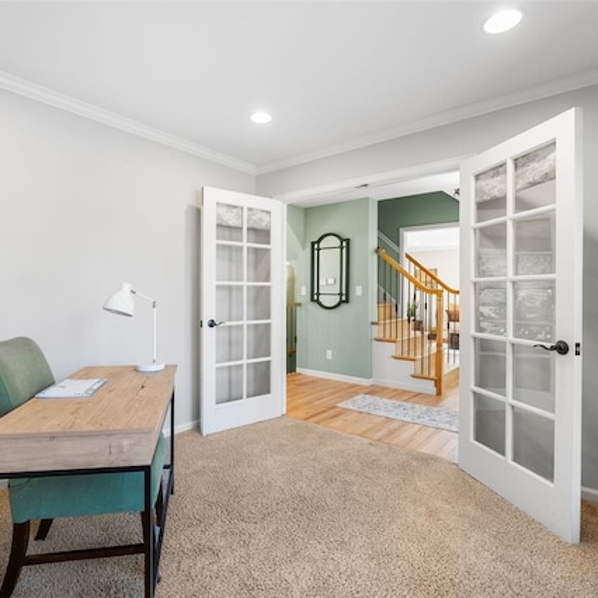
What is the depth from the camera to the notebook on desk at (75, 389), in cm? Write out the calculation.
Opposite edges: (35, 396), (106, 379)
True span across the line of sight ≈ 33.2 cm
Span in pixels = sqrt((106 - 35)^2 + (396 - 379)^2) = 73 px
Focal length ≈ 380 px
Depth = focal length * true span / span in pixels = 380 * 33.2 / 73 = 172.8 cm
